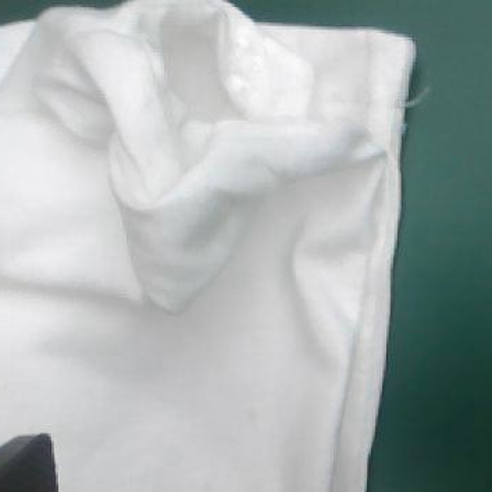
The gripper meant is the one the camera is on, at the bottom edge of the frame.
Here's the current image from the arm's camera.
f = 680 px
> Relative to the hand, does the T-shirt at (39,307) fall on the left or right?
left
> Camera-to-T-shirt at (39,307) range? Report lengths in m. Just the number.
0.208
